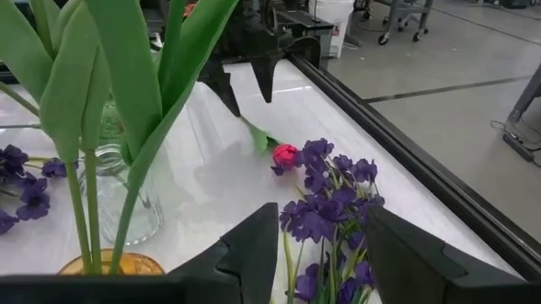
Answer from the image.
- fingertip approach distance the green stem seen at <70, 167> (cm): 4.4
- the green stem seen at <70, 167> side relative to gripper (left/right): left
